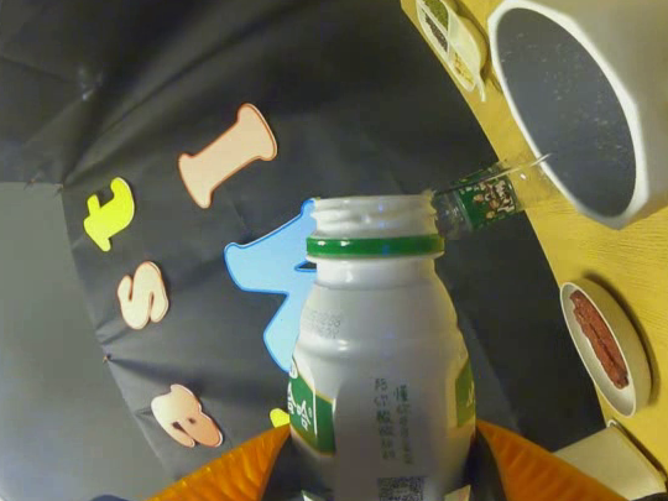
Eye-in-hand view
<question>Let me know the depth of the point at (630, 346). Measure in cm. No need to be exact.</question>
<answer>It's 26 cm away.</answer>
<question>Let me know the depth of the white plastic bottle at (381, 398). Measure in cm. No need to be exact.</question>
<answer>It's 9 cm away.</answer>
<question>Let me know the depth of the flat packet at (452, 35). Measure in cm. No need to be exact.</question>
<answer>It's 39 cm away.</answer>
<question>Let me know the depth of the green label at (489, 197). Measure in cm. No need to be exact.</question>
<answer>It's 38 cm away.</answer>
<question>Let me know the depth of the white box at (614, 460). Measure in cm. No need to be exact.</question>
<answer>It's 33 cm away.</answer>
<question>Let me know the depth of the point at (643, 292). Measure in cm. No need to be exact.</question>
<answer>It's 24 cm away.</answer>
